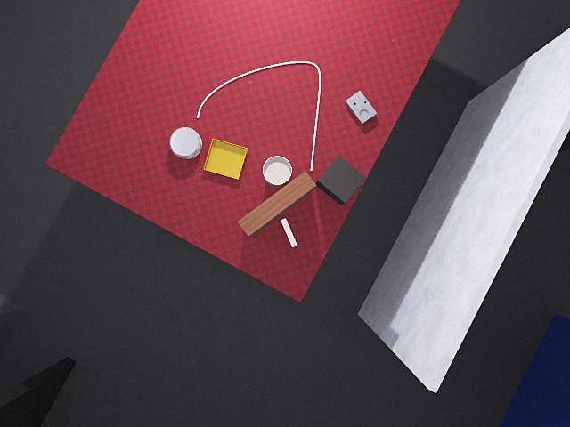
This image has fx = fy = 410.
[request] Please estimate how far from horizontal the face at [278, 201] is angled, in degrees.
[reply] 0 deg
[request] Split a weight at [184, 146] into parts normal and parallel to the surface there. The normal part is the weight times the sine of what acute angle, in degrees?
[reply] 90 deg
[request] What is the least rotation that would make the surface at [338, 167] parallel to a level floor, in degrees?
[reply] 0 deg
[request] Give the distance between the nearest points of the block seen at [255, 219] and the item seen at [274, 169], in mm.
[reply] 14mm
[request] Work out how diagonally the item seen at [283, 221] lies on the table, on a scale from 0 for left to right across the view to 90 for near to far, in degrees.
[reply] 67 deg
